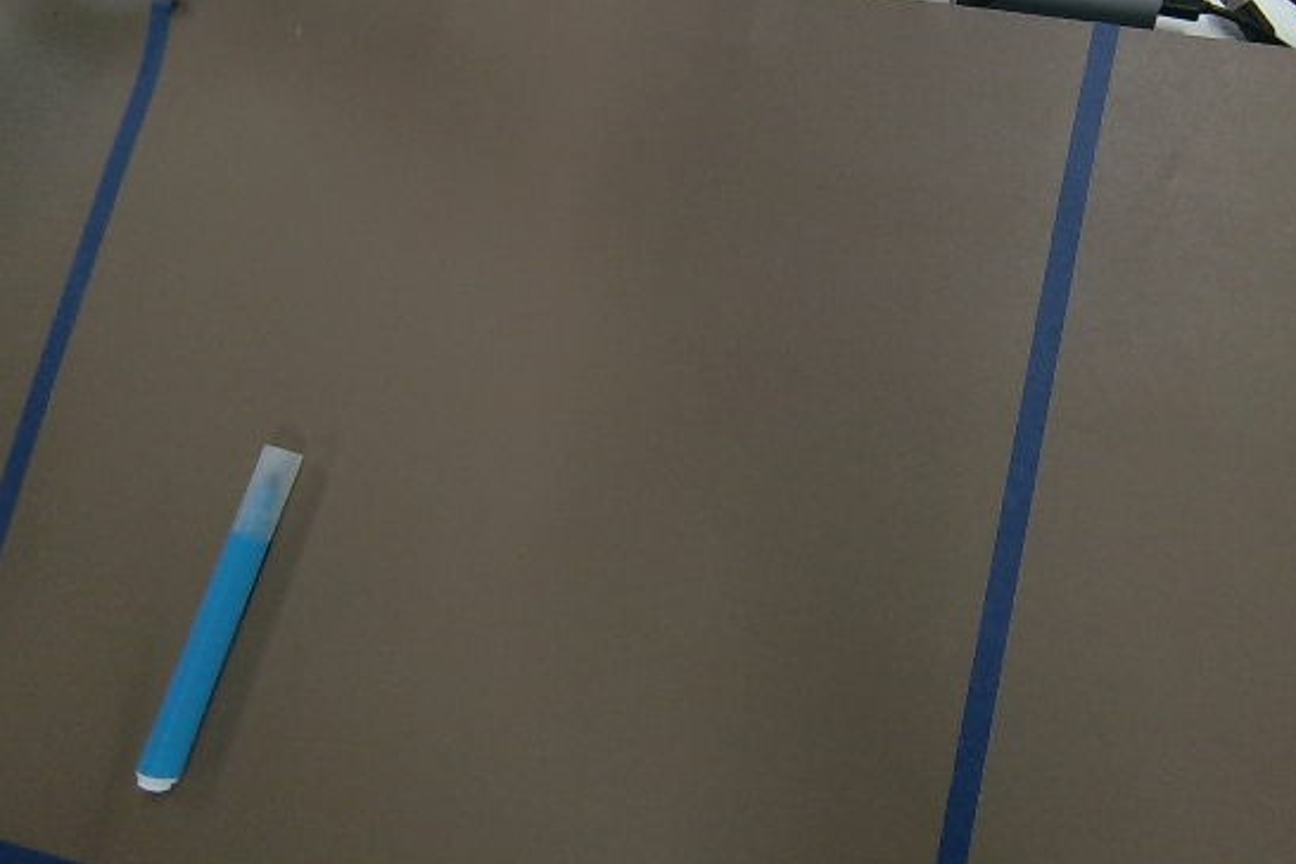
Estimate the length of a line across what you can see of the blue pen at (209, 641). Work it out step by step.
Actual size ≈ 13.2 cm
Edge pixels: (151, 792), (284, 451)
Apparent size = √((284 - 151)² + (792 - 451)²) = 366 px
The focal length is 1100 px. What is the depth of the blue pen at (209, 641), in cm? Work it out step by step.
Depth = focal length × actual size / apparent size = 1100 × 13.2 / 366 = 39.7 cm
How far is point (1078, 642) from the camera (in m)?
0.39
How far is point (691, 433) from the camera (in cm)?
42.0
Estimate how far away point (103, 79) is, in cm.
48.8
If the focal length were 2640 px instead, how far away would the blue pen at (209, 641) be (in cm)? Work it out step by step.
Depth = focal length × actual size / apparent size = 2640 × 13.2 / 366 = 95.2 cm
